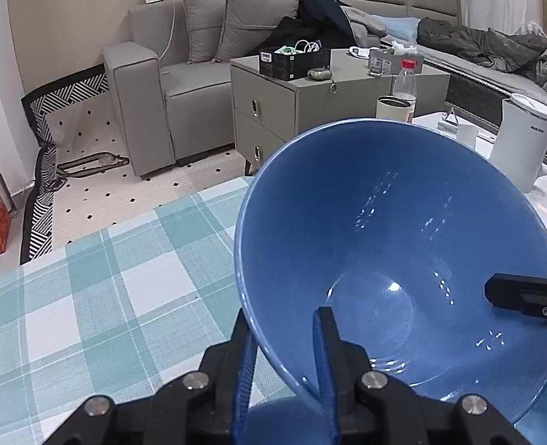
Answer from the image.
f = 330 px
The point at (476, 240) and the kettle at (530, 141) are 67 centimeters apart.
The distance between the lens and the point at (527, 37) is 141 centimeters.
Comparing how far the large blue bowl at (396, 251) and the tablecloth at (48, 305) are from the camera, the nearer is the large blue bowl.
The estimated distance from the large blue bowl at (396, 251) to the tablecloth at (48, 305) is 40 centimeters.
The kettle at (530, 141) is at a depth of 59 centimeters.
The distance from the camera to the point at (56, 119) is 158 centimeters.
